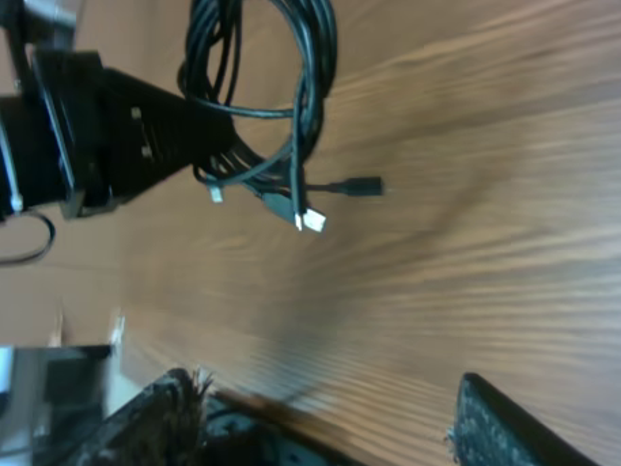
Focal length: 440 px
how far between point (612, 132) and point (124, 306)
[A] 60.9 centimetres
[B] 89.1 centimetres
=> [B] 89.1 centimetres
Tell me the distance from the viewpoint to point (158, 230).
[A] 154.0 centimetres
[B] 81.4 centimetres
=> [B] 81.4 centimetres
I'm trying to tell which is farther from the camera, point (556, 201) or point (439, 41).
[A] point (556, 201)
[B] point (439, 41)
=> [B] point (439, 41)
Point (124, 306) or point (307, 284): which one is farther away from the camera?
[A] point (307, 284)
[B] point (124, 306)
=> [B] point (124, 306)
From this vantage point, how far off is point (230, 420)?
[A] 51.4 centimetres
[B] 91.8 centimetres
[C] 164.0 centimetres
[D] 293.0 centimetres
=> [A] 51.4 centimetres
How far does the camera sit from point (612, 132)?
[A] 50.1 centimetres
[B] 96.8 centimetres
[C] 186.9 centimetres
[D] 26.0 centimetres
=> [D] 26.0 centimetres
